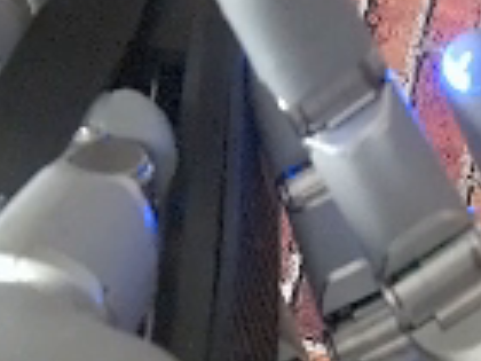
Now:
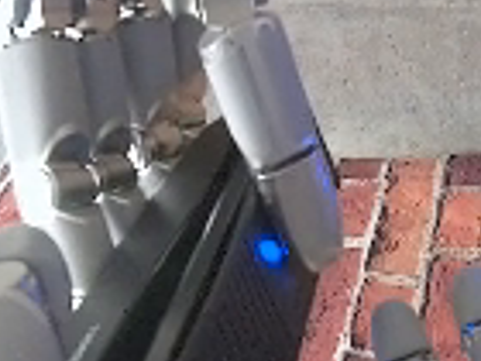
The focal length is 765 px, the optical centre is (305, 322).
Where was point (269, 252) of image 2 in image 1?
moved
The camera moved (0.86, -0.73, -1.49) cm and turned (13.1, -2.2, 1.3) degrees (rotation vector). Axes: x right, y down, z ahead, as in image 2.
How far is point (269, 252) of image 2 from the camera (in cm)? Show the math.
Match in image 1: it moved, so can't triangulate
Depth ≈ 17.7 cm
